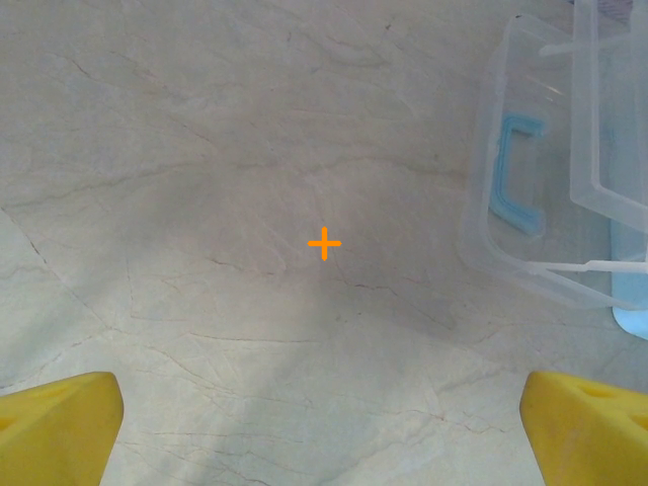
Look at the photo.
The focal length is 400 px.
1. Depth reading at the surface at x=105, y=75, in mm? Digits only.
313
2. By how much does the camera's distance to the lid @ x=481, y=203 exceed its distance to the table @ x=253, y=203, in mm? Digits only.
58
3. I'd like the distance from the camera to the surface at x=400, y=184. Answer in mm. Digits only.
351
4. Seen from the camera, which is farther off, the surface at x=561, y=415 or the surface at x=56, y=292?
surface at x=56, y=292
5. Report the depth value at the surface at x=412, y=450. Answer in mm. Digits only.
276
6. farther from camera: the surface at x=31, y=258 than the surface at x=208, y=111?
no
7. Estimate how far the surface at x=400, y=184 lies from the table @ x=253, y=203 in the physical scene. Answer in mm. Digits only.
131
